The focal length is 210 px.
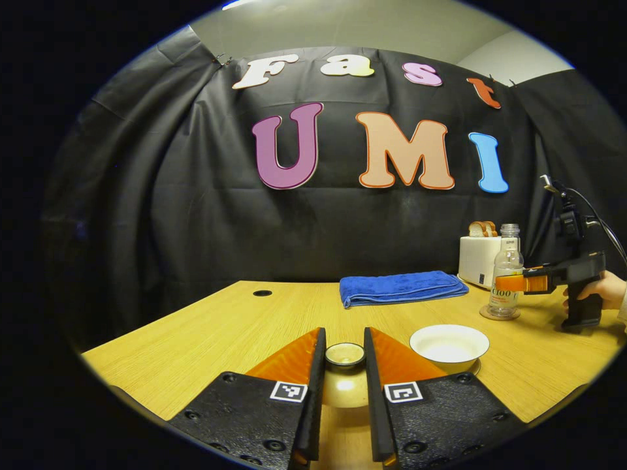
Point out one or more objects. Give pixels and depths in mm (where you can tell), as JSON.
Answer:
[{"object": "light wooden table", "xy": [223, 339], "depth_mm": 269}, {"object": "round glazed teacup lid", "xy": [345, 385]}]

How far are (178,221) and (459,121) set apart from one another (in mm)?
1088

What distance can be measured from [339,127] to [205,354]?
757mm

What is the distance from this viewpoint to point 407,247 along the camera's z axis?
0.609 meters

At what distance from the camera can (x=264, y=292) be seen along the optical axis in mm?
553

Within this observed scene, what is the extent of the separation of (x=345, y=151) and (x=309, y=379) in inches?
26.37

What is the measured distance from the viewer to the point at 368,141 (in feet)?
1.959

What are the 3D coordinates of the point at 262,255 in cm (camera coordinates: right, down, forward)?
(-16.9, 7.6, 67.6)

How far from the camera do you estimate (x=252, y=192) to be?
66.1 centimetres

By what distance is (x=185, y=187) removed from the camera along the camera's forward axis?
1.856 feet

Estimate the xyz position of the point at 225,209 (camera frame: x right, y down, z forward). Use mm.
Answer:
(-296, -97, 653)

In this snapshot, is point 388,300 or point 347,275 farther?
point 347,275

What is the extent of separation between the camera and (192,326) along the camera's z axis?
0.993 ft

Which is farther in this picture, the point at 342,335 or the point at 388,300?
the point at 388,300

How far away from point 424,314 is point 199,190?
733 millimetres

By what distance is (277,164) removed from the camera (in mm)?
632

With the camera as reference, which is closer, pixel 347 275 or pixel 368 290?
pixel 368 290

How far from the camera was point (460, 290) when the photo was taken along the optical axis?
41.7cm
